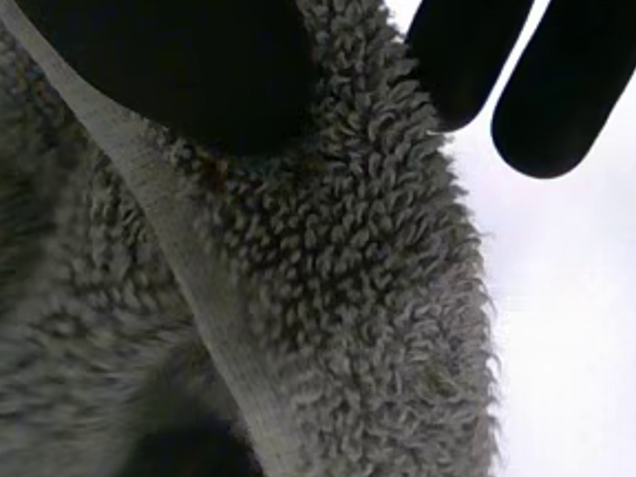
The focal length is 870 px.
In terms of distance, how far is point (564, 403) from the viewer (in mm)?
285

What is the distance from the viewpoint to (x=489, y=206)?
12.52 inches

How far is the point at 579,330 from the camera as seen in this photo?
1.011ft

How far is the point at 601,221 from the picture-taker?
1.155 feet

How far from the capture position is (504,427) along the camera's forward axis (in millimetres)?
265

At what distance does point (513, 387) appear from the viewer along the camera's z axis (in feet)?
0.904

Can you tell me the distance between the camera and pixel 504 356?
0.923 feet

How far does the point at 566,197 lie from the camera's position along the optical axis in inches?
13.73
